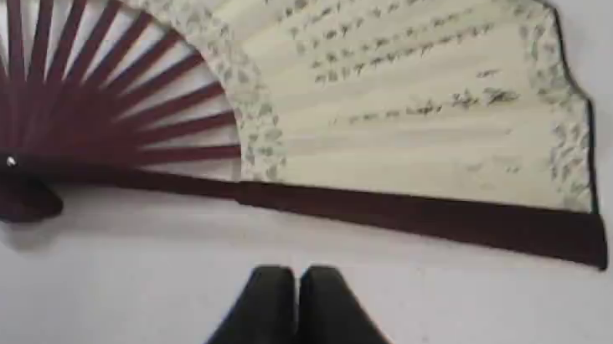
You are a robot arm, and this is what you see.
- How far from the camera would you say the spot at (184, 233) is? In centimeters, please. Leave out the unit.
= 39.3
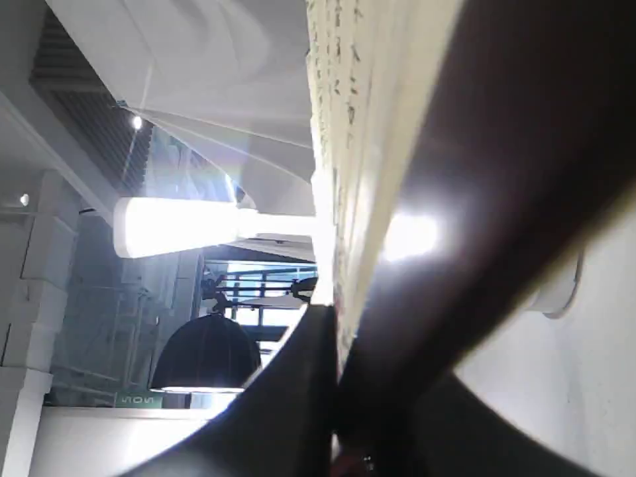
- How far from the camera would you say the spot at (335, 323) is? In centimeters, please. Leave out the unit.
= 10.7
